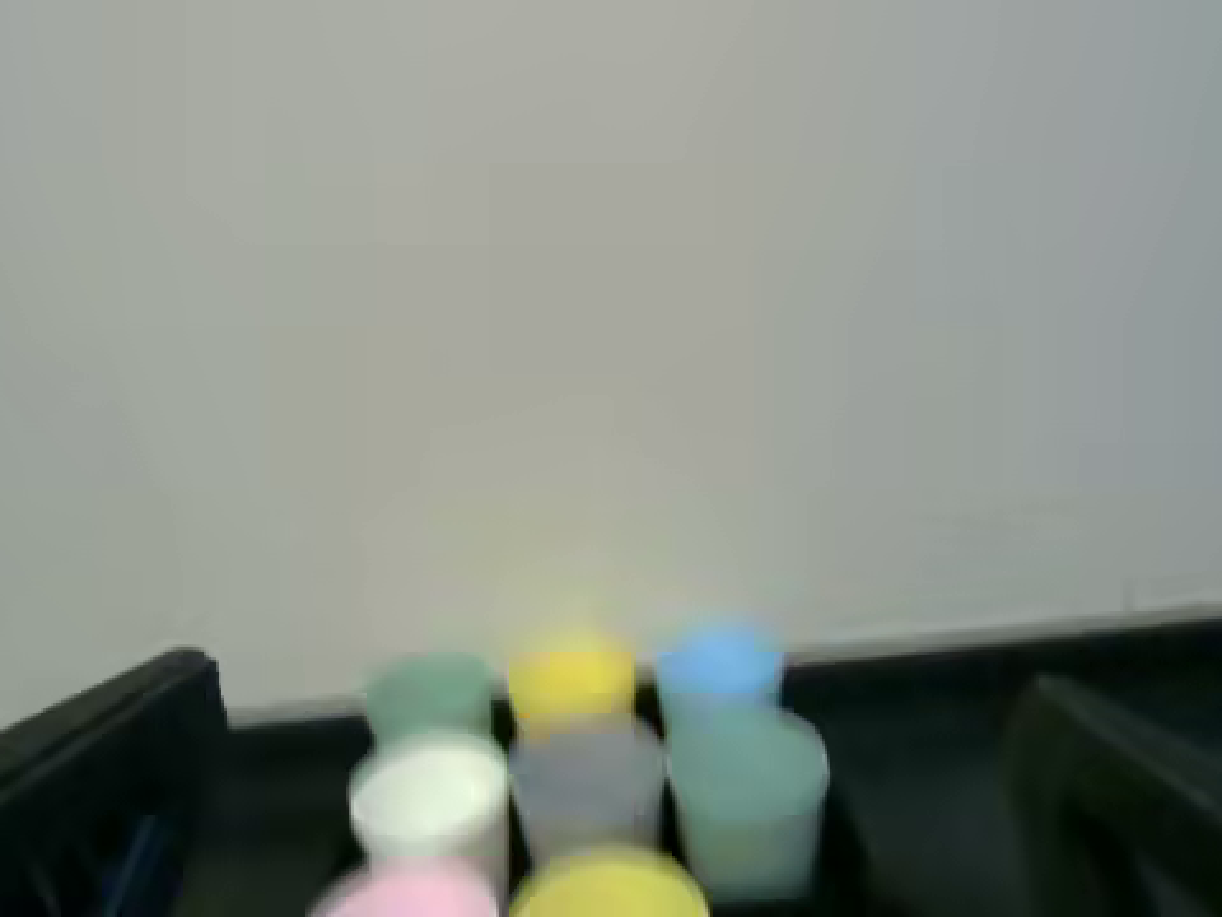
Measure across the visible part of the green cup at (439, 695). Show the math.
Real span ≈ 7.9 cm
Edge pixels: (364, 701), (491, 691)
Span in the image = √((491 − 364)² + (701 − 691)²) = 127 px
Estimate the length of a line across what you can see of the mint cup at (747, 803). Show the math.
Real span ≈ 6.7 cm
Edge pixels: (675, 803), (823, 803)
Span in the image = 823 − 675 = 148 px
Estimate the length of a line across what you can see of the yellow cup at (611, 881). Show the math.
Real span ≈ 7.0 cm
Edge pixels: (525, 881), (693, 881)
Span in the image = 693 − 525 = 168 px
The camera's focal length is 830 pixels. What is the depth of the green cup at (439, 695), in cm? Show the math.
Distance from the camera = focal length × real span / span in the image = 830 × 7.9 / 127 = 51.6 cm
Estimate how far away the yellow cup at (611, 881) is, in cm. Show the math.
Distance from the camera = focal length × real span / span in the image = 830 × 7.0 / 168 = 34.6 cm
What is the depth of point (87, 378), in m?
0.515
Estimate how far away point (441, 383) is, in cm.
51.8
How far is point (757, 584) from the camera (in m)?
0.556
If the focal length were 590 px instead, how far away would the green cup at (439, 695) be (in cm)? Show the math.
Distance from the camera = focal length × real span / span in the image = 590 × 7.9 / 127 = 36.7 cm
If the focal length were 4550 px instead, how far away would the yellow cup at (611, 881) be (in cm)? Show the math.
Distance from the camera = focal length × real span / span in the image = 4550 × 7.0 / 168 = 189.6 cm
